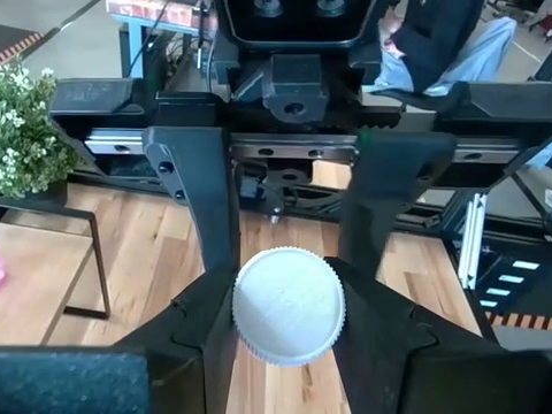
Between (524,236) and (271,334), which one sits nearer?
(271,334)

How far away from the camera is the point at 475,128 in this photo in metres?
0.149

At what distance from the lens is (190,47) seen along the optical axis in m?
2.471

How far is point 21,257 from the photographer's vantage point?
1.059ft

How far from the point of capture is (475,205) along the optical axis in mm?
616

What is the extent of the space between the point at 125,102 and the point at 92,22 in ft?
11.673

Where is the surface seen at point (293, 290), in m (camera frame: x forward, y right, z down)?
(0.085, 0.004, 0.019)

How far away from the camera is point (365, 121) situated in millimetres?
150

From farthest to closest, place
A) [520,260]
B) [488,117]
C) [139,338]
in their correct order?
[520,260] > [488,117] > [139,338]

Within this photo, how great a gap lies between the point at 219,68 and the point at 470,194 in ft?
1.905

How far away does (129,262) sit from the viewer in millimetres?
514

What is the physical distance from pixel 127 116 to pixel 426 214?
2.116ft

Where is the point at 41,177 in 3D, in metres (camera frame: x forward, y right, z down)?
(0.441, -0.290, -0.036)

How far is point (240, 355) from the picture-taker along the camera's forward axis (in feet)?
1.474

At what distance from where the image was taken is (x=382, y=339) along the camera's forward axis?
69 mm

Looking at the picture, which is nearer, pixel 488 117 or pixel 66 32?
pixel 488 117

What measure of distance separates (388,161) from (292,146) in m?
0.041

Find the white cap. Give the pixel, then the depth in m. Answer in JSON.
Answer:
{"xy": [288, 305], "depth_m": 0.084}
